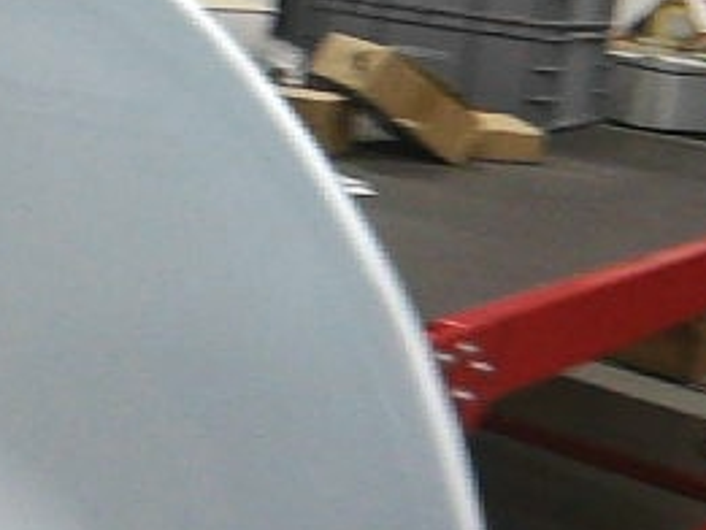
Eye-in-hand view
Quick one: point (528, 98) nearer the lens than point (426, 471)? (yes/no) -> no
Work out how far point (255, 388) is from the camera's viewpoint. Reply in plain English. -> Point (255, 388) appears at a camera distance of 14 centimeters.
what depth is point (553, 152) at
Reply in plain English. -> The depth of point (553, 152) is 229 centimeters.
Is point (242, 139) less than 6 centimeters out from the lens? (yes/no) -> no
